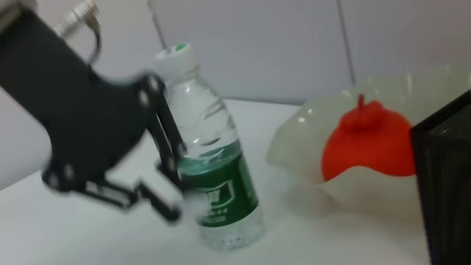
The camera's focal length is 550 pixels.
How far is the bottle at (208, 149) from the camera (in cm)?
46.6
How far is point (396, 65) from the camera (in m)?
0.599
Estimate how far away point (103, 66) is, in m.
0.917
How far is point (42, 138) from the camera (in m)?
0.905
